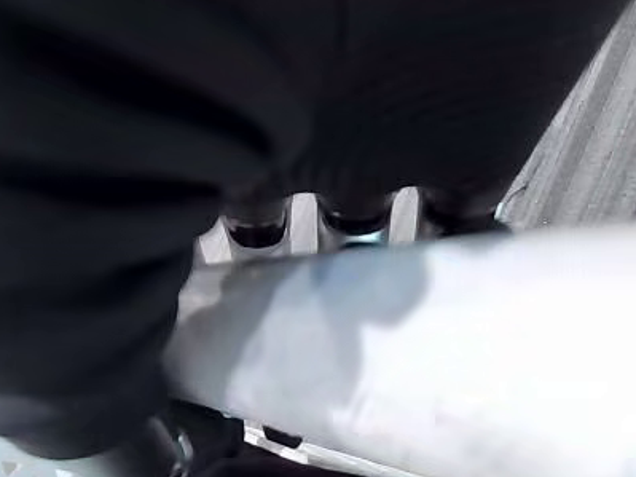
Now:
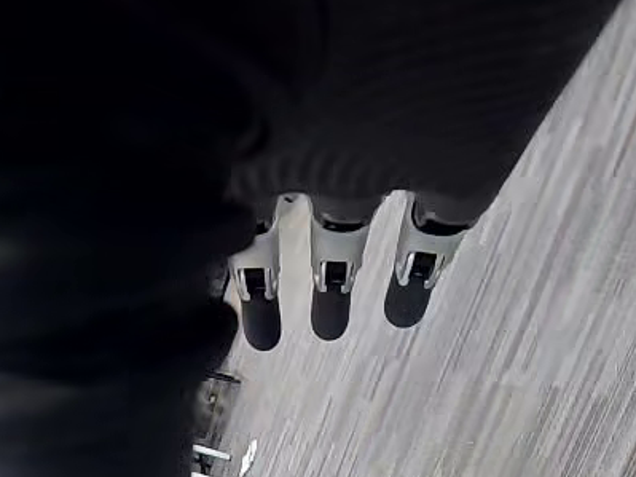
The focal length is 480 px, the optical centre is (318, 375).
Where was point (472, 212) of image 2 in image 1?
on the gripper
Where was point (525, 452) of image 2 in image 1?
hidden
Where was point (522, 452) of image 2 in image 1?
hidden
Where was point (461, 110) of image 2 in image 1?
on the gripper
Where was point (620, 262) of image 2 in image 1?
hidden
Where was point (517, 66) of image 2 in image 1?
on the gripper
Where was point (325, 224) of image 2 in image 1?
on the gripper
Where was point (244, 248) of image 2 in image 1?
on the gripper
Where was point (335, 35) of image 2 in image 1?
on the gripper
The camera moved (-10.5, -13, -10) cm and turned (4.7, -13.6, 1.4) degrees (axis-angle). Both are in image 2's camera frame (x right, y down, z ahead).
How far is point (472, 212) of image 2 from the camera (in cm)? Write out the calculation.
Match in image 1: it moves with the camera, so can't triangulate
Depth by eye ≈ 10.9 cm
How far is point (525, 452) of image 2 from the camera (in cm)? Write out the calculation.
Match in image 1: hidden, so can't triangulate
Depth by eye ≈ 104.4 cm
